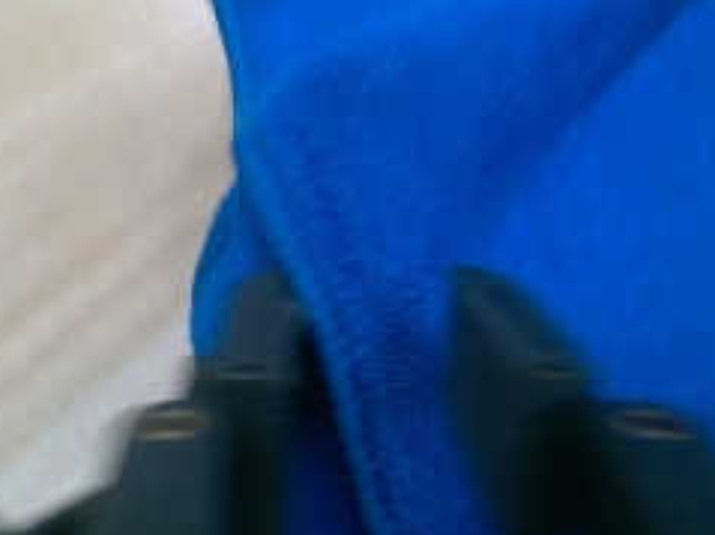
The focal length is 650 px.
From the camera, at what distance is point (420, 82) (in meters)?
0.111

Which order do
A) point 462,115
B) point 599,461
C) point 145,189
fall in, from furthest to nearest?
point 145,189 → point 462,115 → point 599,461

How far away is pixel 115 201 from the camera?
13.7cm

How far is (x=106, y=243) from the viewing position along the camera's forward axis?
0.436 ft

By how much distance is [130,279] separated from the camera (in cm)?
13.0

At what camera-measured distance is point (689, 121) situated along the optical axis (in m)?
0.130

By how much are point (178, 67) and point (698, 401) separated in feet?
0.418

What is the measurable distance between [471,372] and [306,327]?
0.023m

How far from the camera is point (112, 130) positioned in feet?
0.476

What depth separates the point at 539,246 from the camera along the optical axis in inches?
4.42

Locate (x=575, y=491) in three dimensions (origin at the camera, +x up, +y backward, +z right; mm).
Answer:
(-24, -71, 23)

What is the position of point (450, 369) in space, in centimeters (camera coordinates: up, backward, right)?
(-1.4, -9.2, 1.3)

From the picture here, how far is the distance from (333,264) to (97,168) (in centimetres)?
7.3

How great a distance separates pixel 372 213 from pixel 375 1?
0.053 metres

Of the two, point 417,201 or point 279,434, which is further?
point 417,201

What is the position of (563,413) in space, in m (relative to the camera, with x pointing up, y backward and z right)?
(-0.016, -0.072, 0.022)

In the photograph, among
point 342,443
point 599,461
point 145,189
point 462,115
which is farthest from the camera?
point 145,189

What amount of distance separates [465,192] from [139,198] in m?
0.070

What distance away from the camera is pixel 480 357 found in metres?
0.082

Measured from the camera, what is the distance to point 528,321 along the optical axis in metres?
0.084

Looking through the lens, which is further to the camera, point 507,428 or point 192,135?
point 192,135

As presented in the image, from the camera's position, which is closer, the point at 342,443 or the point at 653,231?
the point at 342,443
